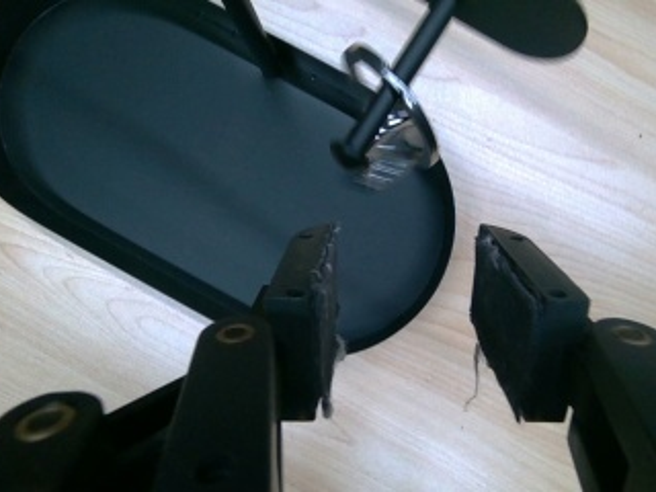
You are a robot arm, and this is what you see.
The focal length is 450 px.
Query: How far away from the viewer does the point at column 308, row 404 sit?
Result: 7.7 cm
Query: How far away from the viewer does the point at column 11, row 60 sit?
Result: 28.8 cm
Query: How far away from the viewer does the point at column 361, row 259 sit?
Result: 27.1 cm
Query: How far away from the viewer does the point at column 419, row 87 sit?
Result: 27.4 cm
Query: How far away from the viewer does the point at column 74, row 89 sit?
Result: 28.7 cm
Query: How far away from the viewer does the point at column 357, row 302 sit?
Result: 27.2 cm
